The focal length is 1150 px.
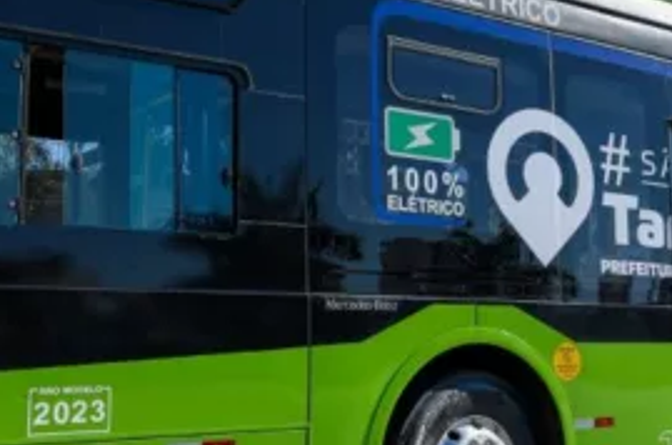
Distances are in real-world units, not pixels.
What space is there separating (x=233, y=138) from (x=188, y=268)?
662 mm

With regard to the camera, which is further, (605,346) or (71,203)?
(605,346)

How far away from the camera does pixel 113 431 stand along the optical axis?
4.96 meters

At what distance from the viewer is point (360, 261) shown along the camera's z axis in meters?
5.75

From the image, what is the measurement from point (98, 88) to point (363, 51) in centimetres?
145

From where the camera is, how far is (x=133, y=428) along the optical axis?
5.00m

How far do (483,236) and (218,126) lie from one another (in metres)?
1.63

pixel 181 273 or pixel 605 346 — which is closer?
pixel 181 273

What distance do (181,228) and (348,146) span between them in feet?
3.31

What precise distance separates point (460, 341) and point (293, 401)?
1.05 metres

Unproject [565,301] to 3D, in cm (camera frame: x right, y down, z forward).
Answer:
(131, 45, 652)

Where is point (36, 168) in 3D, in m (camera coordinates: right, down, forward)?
(-1.23, -0.22, 4.96)

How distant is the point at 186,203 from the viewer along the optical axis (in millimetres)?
5301

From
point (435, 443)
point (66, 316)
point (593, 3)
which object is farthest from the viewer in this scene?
point (593, 3)

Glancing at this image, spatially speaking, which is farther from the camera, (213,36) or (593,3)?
(593,3)

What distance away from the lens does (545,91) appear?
667 cm

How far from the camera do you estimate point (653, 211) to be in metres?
7.07

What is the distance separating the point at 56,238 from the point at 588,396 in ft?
10.3

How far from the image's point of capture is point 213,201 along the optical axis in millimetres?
5378

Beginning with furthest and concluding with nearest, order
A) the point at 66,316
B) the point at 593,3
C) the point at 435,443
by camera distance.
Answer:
1. the point at 593,3
2. the point at 435,443
3. the point at 66,316

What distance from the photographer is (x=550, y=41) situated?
266 inches

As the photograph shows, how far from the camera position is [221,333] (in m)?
5.28

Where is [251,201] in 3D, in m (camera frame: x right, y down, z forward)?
(-0.39, -0.10, 5.47)
